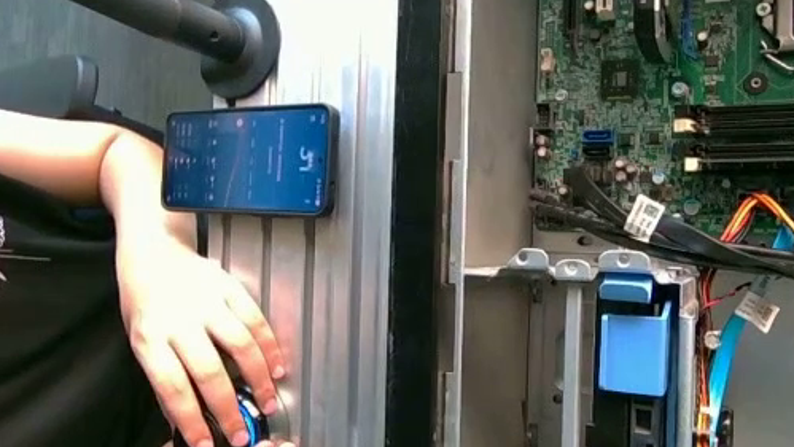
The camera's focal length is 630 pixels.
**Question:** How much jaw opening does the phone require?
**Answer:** 3.1 inches

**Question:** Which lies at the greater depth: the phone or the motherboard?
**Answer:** The phone

